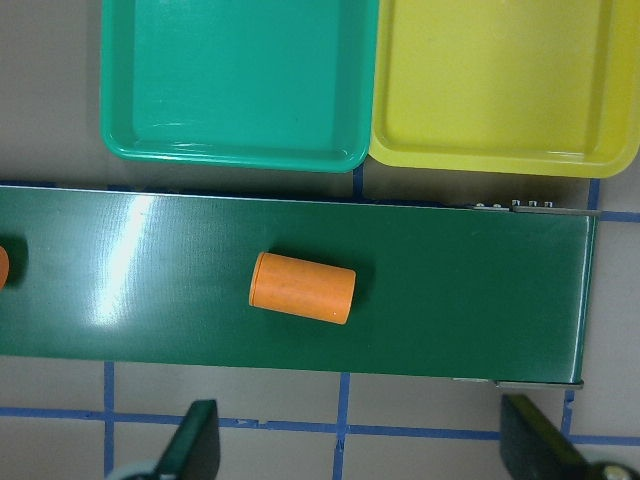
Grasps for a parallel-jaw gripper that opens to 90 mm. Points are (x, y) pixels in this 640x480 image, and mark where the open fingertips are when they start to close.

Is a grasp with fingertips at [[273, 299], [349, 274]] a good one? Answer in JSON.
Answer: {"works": false, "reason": "too_narrow"}

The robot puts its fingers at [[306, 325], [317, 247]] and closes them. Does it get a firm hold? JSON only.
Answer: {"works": true}

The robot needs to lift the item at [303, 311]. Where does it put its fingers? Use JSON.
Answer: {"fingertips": [[295, 321], [310, 247]]}

